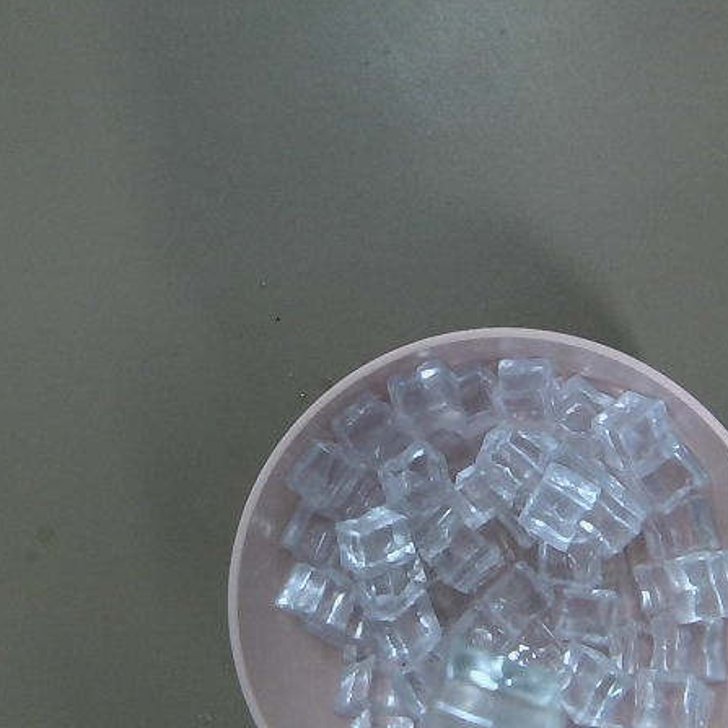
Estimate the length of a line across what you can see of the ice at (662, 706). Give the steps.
Actual span ≈ 2.7 cm
Edge pixels: (635, 702), (710, 715)
Apparent span = sqrt((710 - 635)^2 + (715 - 702)^2) = 76 px
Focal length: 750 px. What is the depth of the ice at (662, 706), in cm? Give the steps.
Distance = focal length * actual span / apparent span = 750 * 2.7 / 76 = 26.6 cm
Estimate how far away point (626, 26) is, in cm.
35.3
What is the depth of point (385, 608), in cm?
31.1
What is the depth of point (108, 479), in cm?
37.7
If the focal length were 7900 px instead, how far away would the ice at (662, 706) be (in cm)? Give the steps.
Distance = focal length * actual span / apparent span = 7900 * 2.7 / 76 = 280.7 cm
